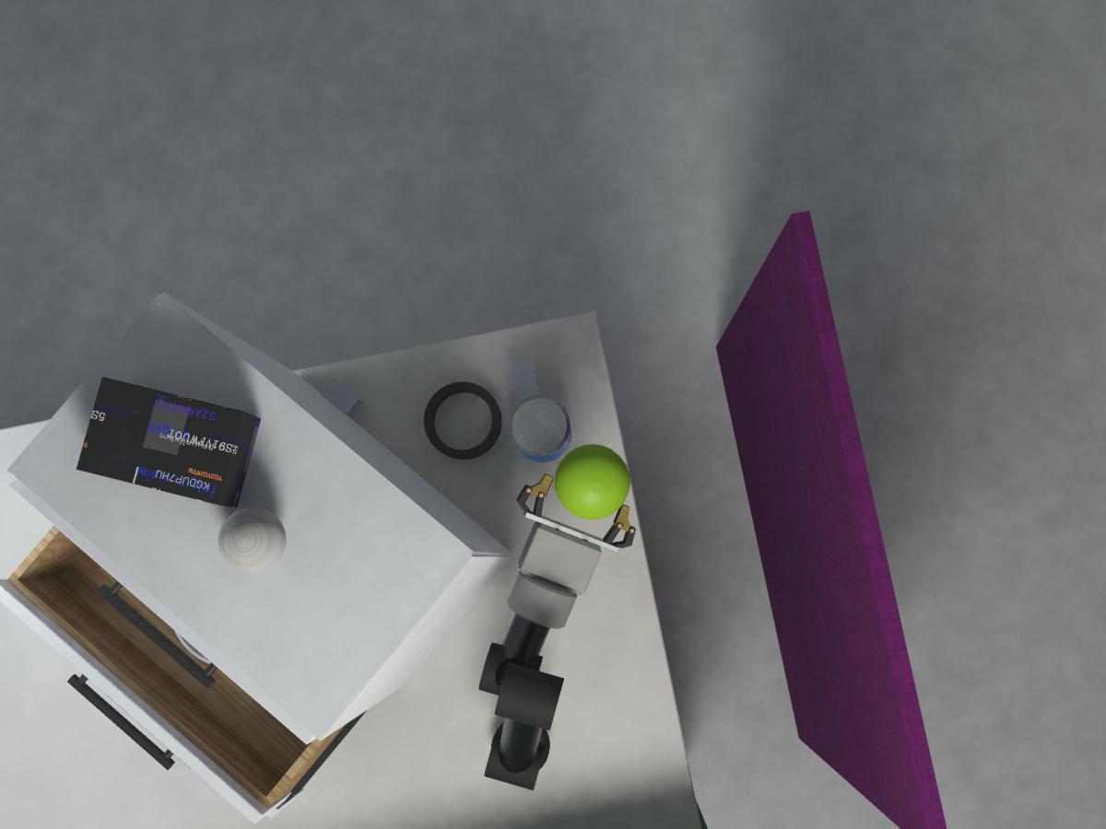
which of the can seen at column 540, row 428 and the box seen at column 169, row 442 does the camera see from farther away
The can.
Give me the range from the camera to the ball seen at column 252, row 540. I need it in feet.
3.8 feet.
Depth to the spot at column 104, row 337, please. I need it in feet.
8.1 feet.
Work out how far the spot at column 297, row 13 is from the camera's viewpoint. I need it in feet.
8.3 feet.
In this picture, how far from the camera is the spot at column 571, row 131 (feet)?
8.2 feet.
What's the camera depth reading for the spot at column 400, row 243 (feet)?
8.1 feet.
